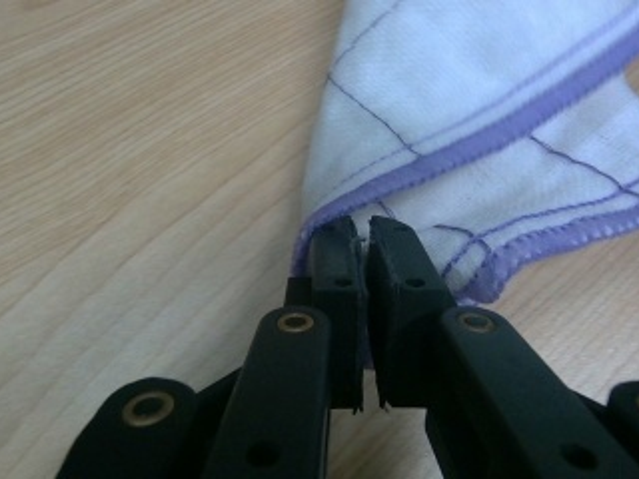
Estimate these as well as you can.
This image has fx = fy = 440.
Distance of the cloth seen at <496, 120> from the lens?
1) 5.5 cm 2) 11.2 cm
2) 11.2 cm
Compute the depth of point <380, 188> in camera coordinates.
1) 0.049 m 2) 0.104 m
2) 0.104 m
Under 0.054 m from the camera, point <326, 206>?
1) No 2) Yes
1) No
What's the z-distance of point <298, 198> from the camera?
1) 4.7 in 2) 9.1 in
1) 4.7 in
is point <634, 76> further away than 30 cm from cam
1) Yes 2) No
2) No
